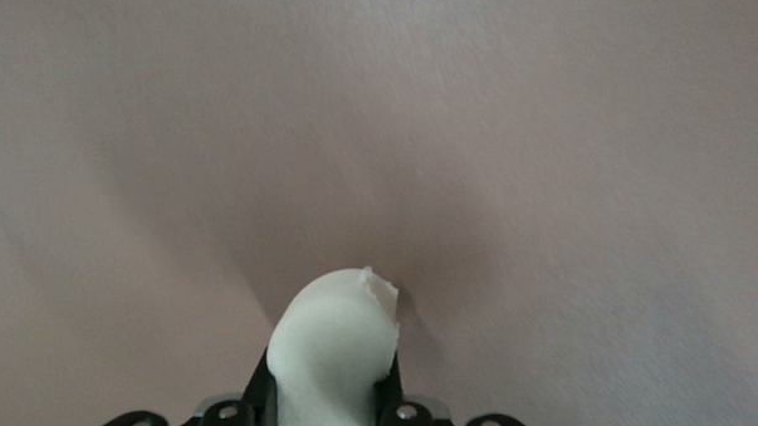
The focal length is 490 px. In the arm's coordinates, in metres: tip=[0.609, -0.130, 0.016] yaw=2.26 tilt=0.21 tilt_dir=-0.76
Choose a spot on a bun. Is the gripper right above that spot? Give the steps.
Bun: at (332, 387)
Spot straight below the gripper: (329, 394)
Gap right in the picture ≈ 0.010 m
Gap up in the picture ≈ 0.017 m
Picture right, in the arm's axes = (cos(yaw), sin(yaw)) = (cos(2.26), sin(2.26)) = (-0.636, 0.772)
Picture up, in the arm's axes = (-sin(yaw), cos(yaw)) = (-0.772, -0.636)
Move = gap right · picture right + gap up · picture up = 0.010 · (-0.636, 0.772) + 0.017 · (-0.772, -0.636) = (-0.019, -0.003) m
Target = tip + move = (0.609, -0.130) + (-0.019, -0.003) = (0.590, -0.133) m
Length of the move = √((-0.019)² + (-0.003)²) = 0.019 m
Lined up (within 0.02 m)? 0.019 < 0.02, so yes
